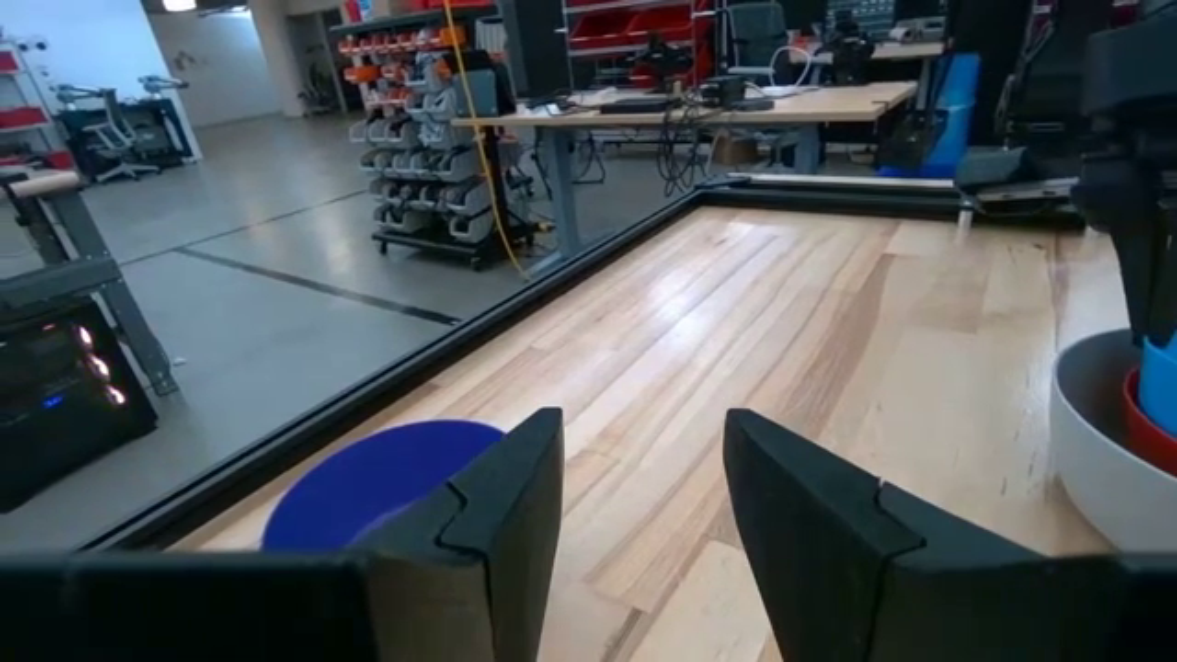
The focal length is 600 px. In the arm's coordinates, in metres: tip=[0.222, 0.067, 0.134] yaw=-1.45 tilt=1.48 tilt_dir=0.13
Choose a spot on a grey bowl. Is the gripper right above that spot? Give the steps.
Grey bowl: pixel (1122, 490)
Spot straight below the gripper: below the image
Gap right in the image ≈ 0.184 m
Gap up in the image ≈ 0.087 m
Image right, in the arm's axes = (cos(yaw), sin(yaw)) = (cos(-1.45), sin(-1.45)) = (0.121, -0.993)
Image up, in the arm's axes = (-sin(yaw), cos(yaw)) = (0.993, 0.121)
Move = gap right × image right + gap up × image up = 0.184 × (0.121, -0.993) + 0.087 × (0.993, 0.121) = (0.109, -0.172) m
New position = tip + move = (0.222, 0.067) + (0.109, -0.172) = (0.331, -0.105) m
Distance to move = √(0.109² + (-0.172)²) = 0.204 m
Lined up (within 0.02 m)? 0.204 ≥ 0.02, so no
